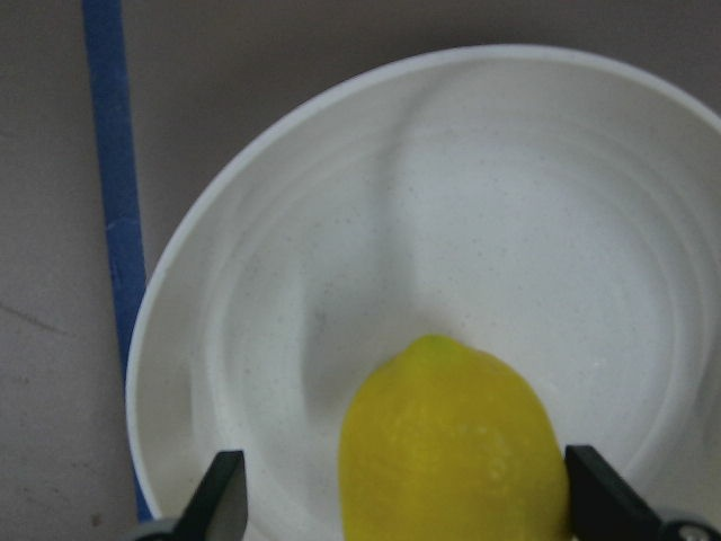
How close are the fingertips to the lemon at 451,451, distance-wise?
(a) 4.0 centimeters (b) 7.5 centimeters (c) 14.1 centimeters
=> a
